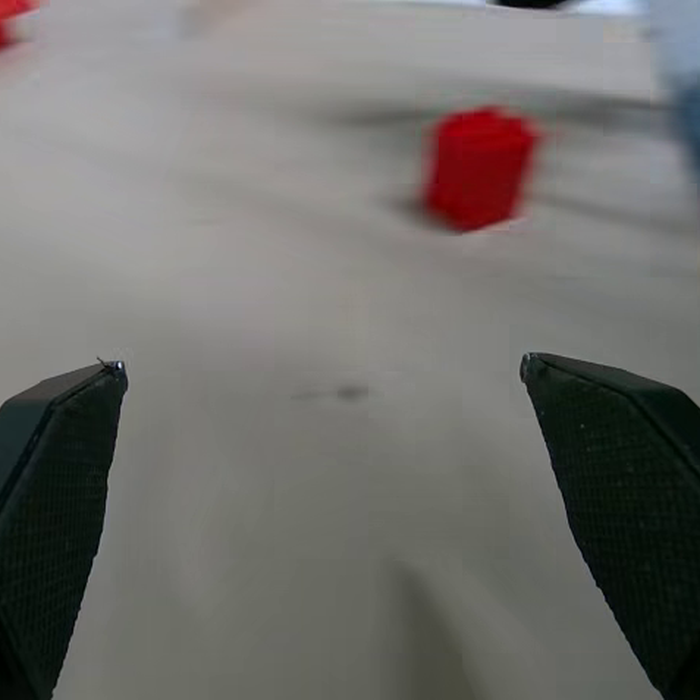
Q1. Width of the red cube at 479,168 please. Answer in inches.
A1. 1.5 inches

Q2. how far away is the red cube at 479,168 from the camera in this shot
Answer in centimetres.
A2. 21.8 centimetres

